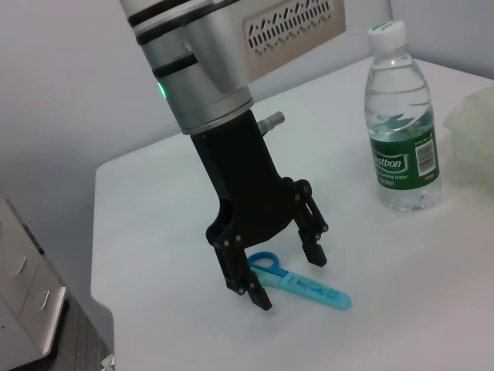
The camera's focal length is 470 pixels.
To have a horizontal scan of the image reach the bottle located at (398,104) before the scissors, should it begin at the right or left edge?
right
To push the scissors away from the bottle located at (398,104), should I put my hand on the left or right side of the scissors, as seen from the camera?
right
